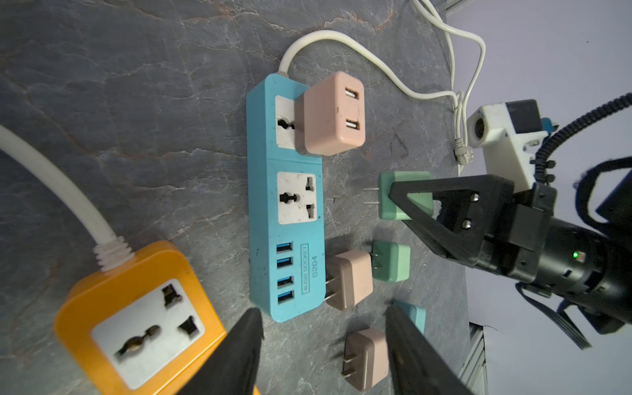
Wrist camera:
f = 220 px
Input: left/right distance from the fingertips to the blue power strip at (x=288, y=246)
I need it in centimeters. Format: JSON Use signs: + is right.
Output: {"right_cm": -2.1}
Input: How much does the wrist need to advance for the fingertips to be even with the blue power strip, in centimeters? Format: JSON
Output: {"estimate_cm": 6.6}
